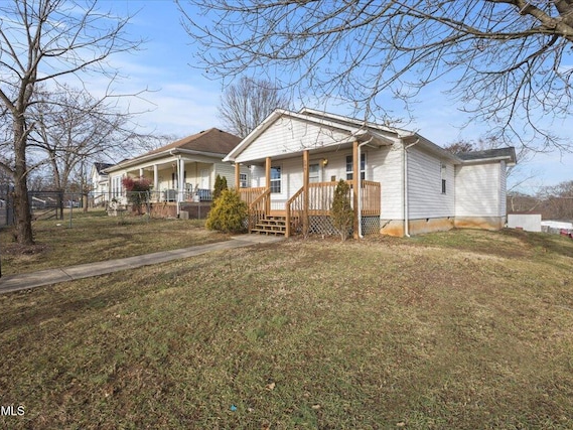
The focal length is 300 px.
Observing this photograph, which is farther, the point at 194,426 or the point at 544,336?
the point at 544,336

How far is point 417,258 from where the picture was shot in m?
6.99

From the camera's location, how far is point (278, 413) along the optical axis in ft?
7.37

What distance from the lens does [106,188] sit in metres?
39.4

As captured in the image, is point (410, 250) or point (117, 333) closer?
point (117, 333)

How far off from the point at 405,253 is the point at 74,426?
704 centimetres

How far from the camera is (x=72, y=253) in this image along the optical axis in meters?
7.83

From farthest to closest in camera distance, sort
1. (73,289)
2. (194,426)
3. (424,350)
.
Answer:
(73,289) → (424,350) → (194,426)

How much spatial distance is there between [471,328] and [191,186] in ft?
65.0

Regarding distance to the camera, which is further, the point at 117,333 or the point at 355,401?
the point at 117,333

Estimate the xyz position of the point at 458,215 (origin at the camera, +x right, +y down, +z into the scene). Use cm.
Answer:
(932, 0, 1620)

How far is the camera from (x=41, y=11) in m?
6.97

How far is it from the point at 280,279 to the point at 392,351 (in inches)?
100

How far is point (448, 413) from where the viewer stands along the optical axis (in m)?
2.26

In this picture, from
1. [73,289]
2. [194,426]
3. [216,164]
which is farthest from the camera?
[216,164]

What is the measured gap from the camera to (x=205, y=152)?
60.6ft

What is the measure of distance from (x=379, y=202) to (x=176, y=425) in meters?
9.94

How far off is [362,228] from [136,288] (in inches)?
297

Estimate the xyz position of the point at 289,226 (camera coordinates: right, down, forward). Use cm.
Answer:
(11, 38, 1048)

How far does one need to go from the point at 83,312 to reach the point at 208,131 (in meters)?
20.2

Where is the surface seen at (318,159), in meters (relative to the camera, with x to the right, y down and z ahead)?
(1.34, -2.29, 12.52)

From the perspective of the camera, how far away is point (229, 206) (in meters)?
11.3

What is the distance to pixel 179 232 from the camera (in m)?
12.1
